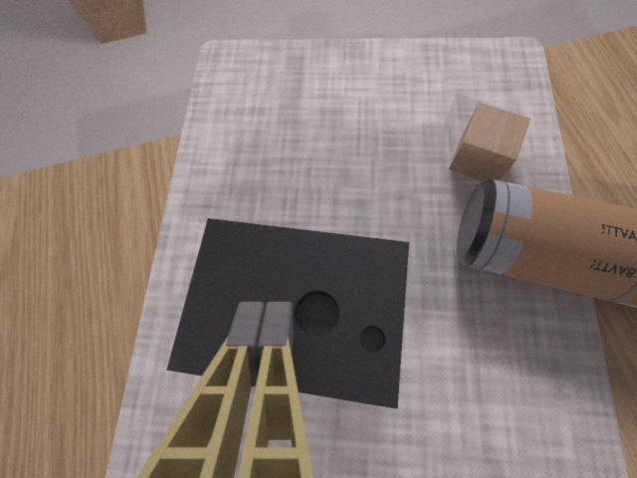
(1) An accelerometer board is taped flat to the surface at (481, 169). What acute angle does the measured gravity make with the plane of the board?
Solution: 0°.
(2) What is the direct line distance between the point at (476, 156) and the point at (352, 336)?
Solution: 151 millimetres.
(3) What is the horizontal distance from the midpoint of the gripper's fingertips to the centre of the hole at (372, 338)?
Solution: 43 millimetres.
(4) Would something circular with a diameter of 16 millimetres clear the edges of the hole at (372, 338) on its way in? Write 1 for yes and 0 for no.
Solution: 0
